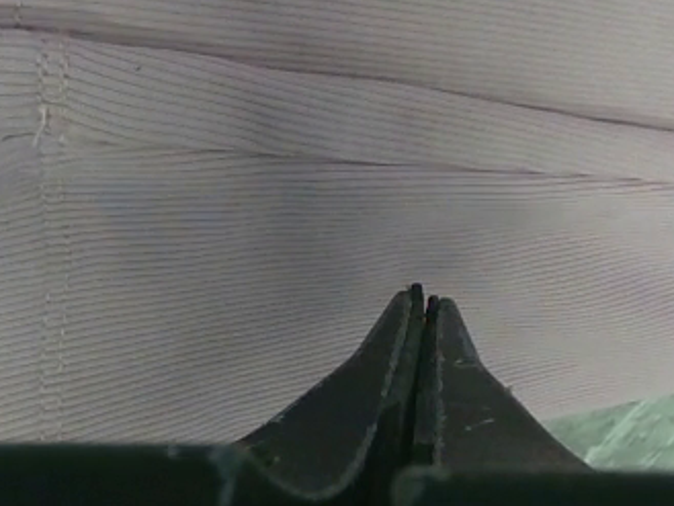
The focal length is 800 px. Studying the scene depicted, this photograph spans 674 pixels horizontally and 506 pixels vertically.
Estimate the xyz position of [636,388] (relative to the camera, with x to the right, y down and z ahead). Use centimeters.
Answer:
(8.8, 4.0, 22.9)

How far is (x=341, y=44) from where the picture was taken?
14.3cm

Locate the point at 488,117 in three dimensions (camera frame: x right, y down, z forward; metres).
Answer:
(0.031, -0.027, 0.159)

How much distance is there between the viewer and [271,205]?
15.5cm

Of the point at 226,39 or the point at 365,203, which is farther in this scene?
the point at 365,203

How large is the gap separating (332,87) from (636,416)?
0.154 meters

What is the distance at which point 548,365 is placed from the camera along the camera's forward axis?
20.7cm

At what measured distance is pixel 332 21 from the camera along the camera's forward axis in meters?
0.140

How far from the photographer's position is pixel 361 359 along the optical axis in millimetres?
109

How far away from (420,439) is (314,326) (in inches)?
3.48

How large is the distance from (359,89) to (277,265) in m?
0.039

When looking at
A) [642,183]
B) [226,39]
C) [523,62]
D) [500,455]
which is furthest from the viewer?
[642,183]

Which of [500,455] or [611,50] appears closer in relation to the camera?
[500,455]

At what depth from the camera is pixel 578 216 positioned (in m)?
0.183

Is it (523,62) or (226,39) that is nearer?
(226,39)

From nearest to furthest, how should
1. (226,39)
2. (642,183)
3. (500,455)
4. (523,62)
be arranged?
(500,455) < (226,39) < (523,62) < (642,183)

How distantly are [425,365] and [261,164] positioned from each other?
5.7cm

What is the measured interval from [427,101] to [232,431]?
0.083 m

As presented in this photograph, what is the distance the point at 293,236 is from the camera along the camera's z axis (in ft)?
0.525

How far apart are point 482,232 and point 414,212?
1.9 cm

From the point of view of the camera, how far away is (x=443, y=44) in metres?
0.150

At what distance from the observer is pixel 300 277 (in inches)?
6.51

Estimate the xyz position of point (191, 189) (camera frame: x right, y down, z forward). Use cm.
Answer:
(-2.5, -1.1, 14.7)
